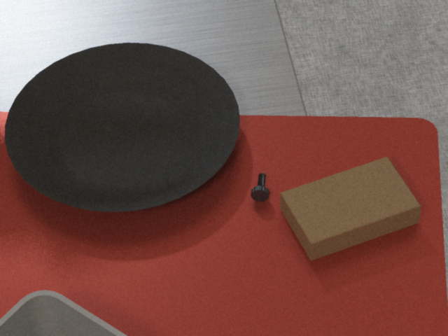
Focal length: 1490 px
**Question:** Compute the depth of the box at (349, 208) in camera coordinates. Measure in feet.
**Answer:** 3.7 feet

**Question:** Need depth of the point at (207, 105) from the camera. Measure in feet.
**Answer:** 4.0 feet

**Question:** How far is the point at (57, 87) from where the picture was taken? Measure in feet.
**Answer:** 4.1 feet

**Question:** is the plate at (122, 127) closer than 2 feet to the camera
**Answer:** no

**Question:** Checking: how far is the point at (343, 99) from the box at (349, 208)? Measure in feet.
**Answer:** 4.2 feet

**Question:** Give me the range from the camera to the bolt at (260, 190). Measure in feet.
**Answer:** 3.8 feet

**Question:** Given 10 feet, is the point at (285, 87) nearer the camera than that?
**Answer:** yes

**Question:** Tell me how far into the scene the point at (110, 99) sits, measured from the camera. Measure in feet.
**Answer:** 4.1 feet

